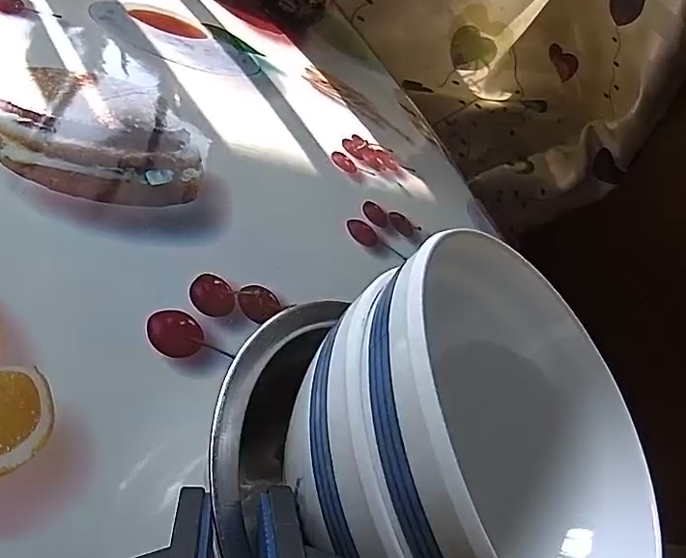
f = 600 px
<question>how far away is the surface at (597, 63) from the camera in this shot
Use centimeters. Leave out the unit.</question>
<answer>66.1</answer>
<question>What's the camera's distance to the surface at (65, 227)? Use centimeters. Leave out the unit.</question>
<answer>18.2</answer>
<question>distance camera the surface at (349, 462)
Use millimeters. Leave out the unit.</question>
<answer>99</answer>
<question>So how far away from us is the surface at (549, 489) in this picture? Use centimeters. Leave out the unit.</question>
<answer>16.1</answer>
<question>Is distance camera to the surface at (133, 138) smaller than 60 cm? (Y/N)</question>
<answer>Y.</answer>
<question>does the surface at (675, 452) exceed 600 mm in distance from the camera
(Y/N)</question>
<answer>Y.</answer>
